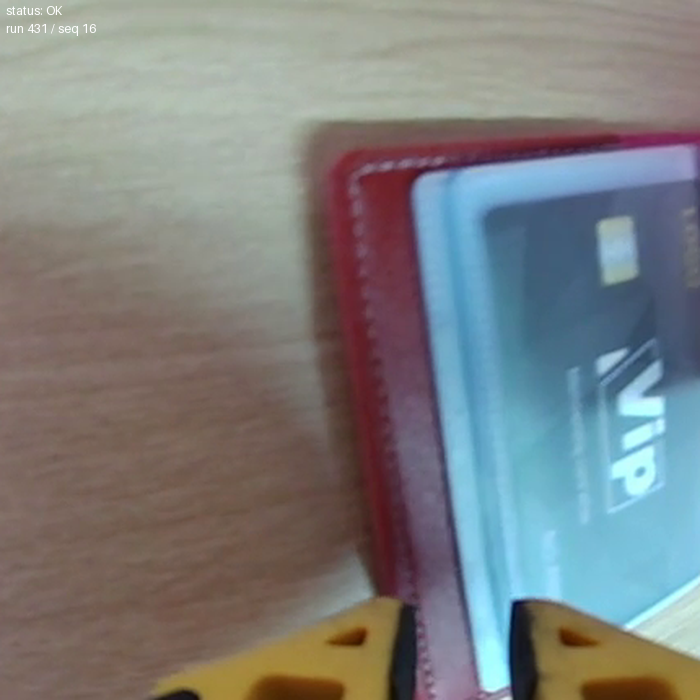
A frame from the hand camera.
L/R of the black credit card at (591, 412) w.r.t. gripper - Right.
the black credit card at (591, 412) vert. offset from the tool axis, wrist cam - Up 1.2 cm.
